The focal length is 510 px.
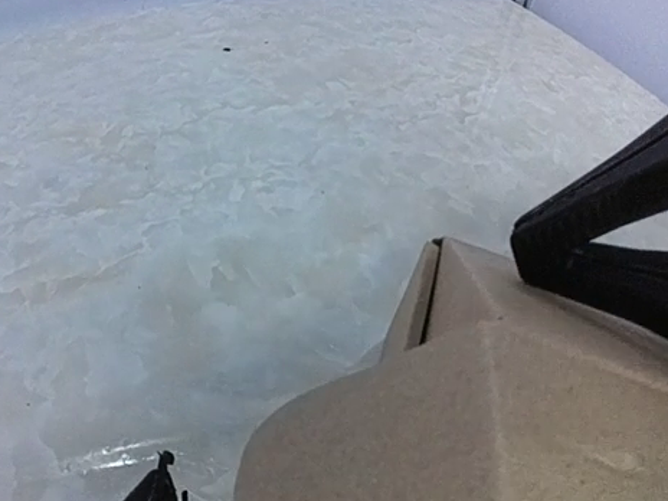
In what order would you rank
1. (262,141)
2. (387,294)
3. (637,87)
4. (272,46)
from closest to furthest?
(387,294), (262,141), (272,46), (637,87)

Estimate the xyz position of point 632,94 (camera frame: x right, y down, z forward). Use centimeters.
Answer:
(33.4, -17.0, 48.1)

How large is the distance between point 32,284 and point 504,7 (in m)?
0.64

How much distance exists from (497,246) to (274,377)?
0.14 meters

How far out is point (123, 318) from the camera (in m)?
0.20

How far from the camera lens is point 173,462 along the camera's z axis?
0.548 ft

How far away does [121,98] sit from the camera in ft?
1.05

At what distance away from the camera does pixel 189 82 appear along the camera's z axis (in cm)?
34.4

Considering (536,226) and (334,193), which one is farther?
(334,193)

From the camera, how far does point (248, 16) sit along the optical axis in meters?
0.44

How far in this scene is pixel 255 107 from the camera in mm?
332

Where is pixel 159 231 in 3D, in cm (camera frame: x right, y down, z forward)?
(-8.7, -0.9, 24.3)

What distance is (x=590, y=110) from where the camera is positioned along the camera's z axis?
424 mm

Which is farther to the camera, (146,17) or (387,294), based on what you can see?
(146,17)

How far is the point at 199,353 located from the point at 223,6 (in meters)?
0.39

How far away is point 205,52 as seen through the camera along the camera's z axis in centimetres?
37.9

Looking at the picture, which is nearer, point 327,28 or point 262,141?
point 262,141

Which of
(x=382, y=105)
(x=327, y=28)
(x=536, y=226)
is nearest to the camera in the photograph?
(x=536, y=226)

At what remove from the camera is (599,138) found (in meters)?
0.39

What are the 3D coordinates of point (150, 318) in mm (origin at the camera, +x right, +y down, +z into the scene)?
(-78, 30, 208)

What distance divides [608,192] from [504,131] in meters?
0.28

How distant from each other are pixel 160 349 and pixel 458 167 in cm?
21.4

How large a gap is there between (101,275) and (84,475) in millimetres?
95
